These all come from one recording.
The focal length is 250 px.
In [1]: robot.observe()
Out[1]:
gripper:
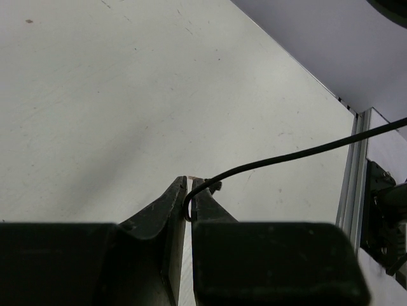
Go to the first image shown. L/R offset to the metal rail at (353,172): Right 294 millimeters.
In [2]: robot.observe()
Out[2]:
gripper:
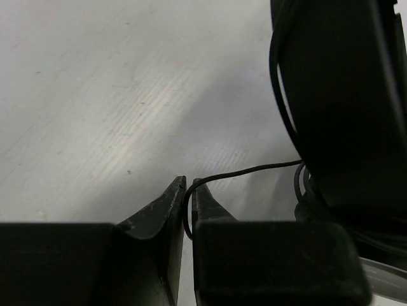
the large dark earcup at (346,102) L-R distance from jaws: Right 44 millimeters.
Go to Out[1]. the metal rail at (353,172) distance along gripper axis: 190 millimeters.
